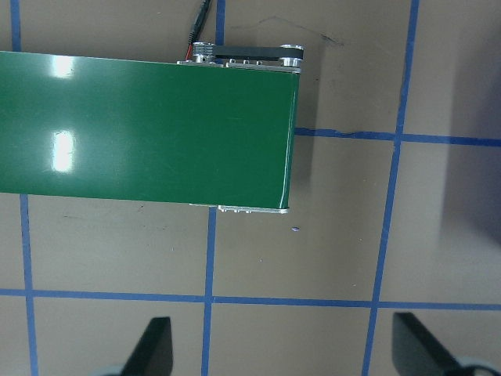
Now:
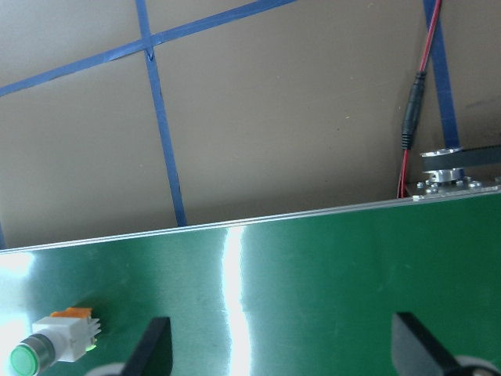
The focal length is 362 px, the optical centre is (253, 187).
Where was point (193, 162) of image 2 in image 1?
[36, 14]
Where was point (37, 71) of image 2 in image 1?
out of view
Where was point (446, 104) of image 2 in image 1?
[220, 22]
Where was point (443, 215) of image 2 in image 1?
[190, 75]
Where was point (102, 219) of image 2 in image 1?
out of view
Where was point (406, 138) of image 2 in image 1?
[191, 36]
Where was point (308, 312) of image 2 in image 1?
[100, 124]
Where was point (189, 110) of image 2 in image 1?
out of view
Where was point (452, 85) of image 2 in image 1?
[226, 11]
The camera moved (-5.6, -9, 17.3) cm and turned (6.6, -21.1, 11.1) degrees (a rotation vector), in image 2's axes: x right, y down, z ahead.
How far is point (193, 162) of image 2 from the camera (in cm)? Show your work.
In image 1: (36, 14)
Lens distortion: small
Without the rotation = (36, 14) rotated by (-6.6, 21.1, -11.1) degrees = (175, 108)
Shift in y = 108 - 162 = -54 px
Pixels from centre = 108 - 187 = -79 px
Depth = (focal length * move down - pixels from centre * move ahead) / shift = (362 * (-9) - (-79) * 17.3) / (-54) = (-3258 - (-1366.7)) / (-54) = -1891.3 / (-54) = 35.0 cm
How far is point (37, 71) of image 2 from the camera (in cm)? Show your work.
In image 1: out of view, so can't triangulate
Depth by eye: about 38.4 cm
